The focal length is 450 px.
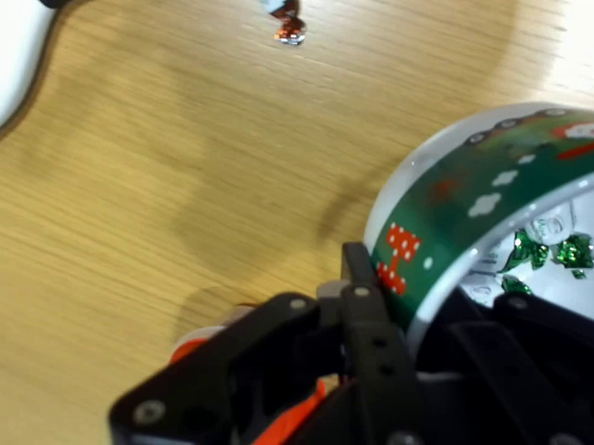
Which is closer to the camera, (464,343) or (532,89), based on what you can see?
(464,343)

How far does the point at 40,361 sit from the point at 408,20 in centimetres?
45.0

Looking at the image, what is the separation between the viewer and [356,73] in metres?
0.28

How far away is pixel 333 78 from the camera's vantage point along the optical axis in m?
0.29

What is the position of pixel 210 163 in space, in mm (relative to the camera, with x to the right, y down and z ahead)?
(-63, -43, 329)

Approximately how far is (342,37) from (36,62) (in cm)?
22.4

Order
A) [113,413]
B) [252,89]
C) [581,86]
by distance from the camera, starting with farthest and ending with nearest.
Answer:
[252,89], [581,86], [113,413]

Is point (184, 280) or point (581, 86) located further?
point (184, 280)

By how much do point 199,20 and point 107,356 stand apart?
312mm

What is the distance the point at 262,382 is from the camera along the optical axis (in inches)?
4.18

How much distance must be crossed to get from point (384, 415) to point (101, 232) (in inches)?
13.80

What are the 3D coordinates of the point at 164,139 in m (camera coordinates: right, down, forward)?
(-0.097, -0.060, 0.331)

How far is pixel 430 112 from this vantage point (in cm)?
28.2

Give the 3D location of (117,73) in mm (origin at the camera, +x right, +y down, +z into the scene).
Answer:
(-128, -106, 322)

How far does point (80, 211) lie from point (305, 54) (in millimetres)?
226

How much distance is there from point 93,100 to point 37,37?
0.176ft

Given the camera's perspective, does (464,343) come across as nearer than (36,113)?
Yes

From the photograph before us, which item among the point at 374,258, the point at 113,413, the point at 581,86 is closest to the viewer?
the point at 113,413

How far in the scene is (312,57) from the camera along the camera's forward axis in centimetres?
28.6

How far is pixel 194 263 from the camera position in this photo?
14.38 inches

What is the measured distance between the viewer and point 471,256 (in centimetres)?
10.3

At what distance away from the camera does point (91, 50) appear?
321 mm

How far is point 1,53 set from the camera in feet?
1.07
